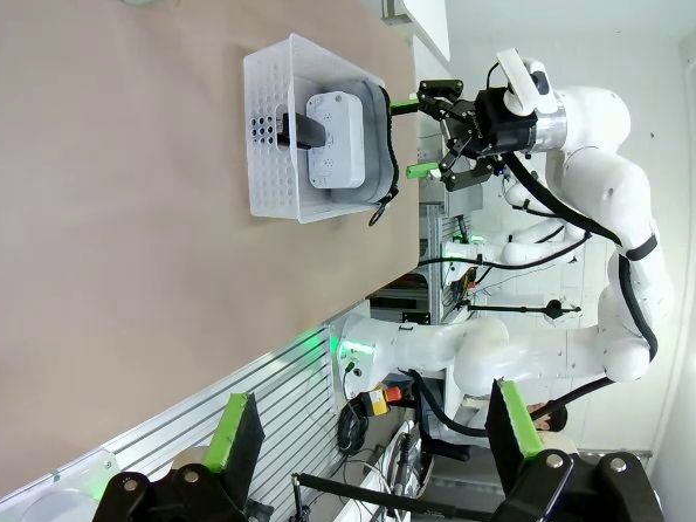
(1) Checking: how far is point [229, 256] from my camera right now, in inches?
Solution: 18.3 in
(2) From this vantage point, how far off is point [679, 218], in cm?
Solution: 263.2 cm
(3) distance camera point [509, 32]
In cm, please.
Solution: 303.4 cm
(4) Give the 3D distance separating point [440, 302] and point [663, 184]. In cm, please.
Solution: 225.5 cm
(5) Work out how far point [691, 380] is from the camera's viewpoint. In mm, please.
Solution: 2525 mm
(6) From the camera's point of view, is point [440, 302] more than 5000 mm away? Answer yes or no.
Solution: no
